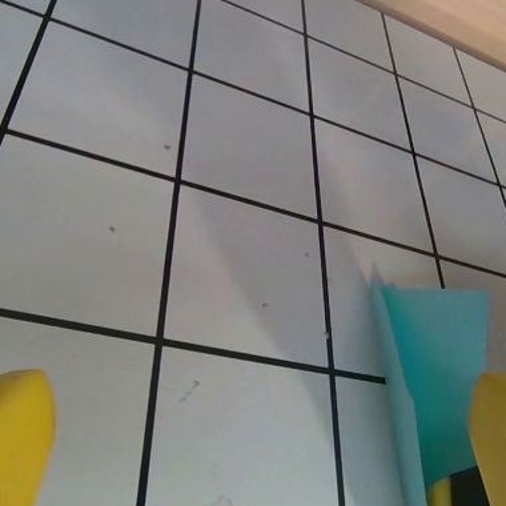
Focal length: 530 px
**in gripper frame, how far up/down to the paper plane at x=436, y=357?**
It's 5.7 in down.

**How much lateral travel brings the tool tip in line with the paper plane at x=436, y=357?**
Approximately 4.1 in right.

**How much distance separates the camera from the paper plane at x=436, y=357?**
The paper plane at x=436, y=357 sits about 12.1 in away.

